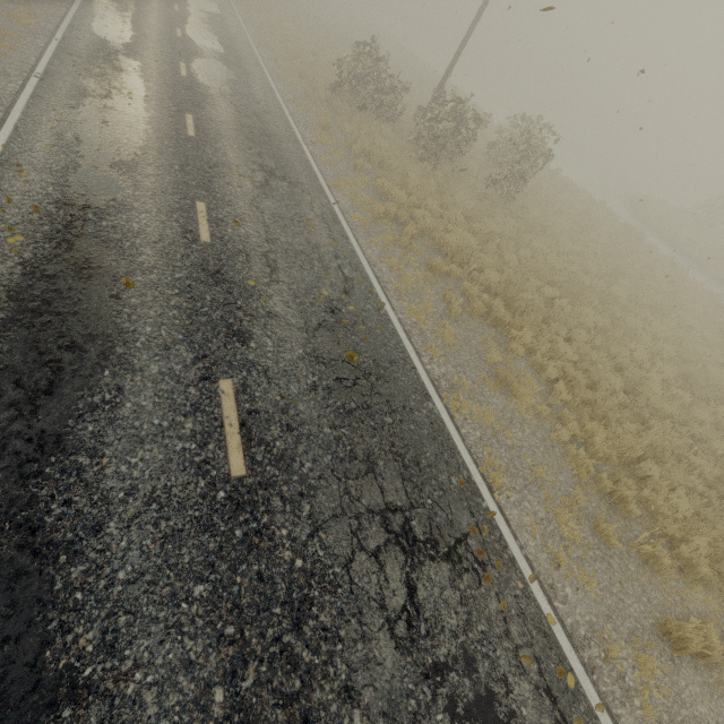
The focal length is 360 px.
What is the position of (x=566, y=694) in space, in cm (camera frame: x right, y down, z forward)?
(240, 390, 425)

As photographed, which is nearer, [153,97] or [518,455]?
[518,455]

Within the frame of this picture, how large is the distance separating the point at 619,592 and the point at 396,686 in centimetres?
407

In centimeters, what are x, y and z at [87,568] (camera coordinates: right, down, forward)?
(-266, 200, 351)

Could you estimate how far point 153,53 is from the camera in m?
13.2

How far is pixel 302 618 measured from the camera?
3.80m

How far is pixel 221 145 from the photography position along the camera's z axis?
404 inches

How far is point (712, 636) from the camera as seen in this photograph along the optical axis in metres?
5.29

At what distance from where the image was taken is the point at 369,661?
12.3 feet

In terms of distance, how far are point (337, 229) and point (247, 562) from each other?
26.4 feet

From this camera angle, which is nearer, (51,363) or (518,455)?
(51,363)

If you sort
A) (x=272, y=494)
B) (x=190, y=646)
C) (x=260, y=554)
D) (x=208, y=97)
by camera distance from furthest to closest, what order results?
(x=208, y=97) → (x=272, y=494) → (x=260, y=554) → (x=190, y=646)

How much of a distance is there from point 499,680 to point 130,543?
14.1 ft

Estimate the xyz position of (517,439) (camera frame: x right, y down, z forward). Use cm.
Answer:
(300, 150, 699)

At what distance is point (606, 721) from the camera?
167 inches

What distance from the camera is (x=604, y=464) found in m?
7.41

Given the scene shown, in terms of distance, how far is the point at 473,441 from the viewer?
6.52 m

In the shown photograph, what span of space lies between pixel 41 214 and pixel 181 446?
531 centimetres

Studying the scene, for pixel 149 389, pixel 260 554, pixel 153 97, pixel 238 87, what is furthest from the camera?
pixel 238 87

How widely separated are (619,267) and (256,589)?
1762cm

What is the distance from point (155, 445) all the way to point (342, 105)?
17.4 m

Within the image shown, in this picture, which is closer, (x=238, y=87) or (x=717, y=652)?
(x=717, y=652)

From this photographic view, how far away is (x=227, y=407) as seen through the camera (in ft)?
16.6
